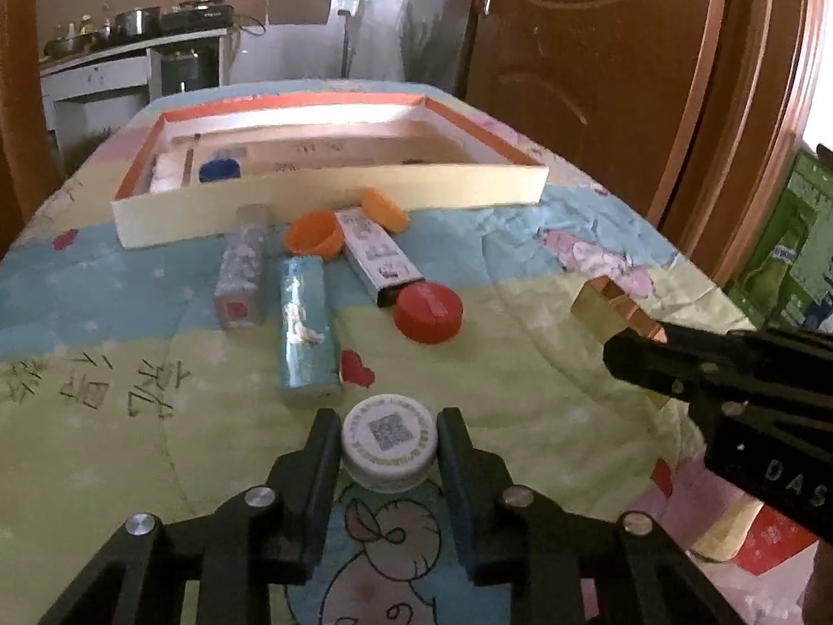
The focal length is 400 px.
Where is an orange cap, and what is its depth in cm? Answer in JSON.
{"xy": [315, 240], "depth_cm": 20.2}
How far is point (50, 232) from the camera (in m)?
0.206
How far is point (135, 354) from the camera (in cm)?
14.6
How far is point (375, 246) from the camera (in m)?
0.207
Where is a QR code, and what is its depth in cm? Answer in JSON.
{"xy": [388, 440], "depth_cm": 11.3}
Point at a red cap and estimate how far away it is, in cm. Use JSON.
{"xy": [428, 310], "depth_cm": 16.9}
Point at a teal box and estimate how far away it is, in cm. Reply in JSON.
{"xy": [302, 330], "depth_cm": 15.6}
